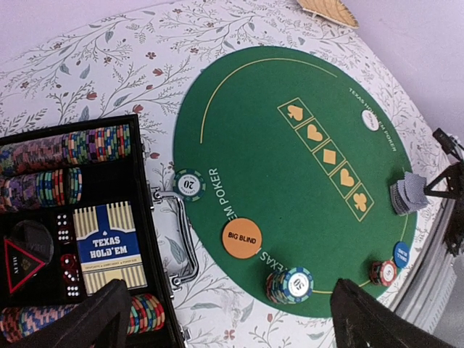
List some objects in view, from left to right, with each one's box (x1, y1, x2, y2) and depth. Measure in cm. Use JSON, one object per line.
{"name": "Texas Hold'em card box", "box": [0, 115, 183, 347], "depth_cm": 21.9}
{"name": "poker chip stack", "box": [0, 167, 82, 214], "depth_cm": 21.1}
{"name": "poker chip stack", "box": [0, 125, 131, 177], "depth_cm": 24.3}
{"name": "playing card deck", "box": [73, 202, 148, 295], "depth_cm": 22.3}
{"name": "poker chip stack", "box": [127, 294, 165, 335], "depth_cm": 19.9}
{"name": "green poker mat", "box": [174, 47, 417, 318], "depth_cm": 35.9}
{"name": "orange big blind button", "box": [223, 218, 262, 259], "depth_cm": 28.5}
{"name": "poker chip stack", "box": [266, 267, 314, 304], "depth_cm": 24.3}
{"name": "poker chip stack", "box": [369, 260, 397, 286], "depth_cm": 29.3}
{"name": "poker chip stack", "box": [390, 172, 429, 215], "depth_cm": 36.5}

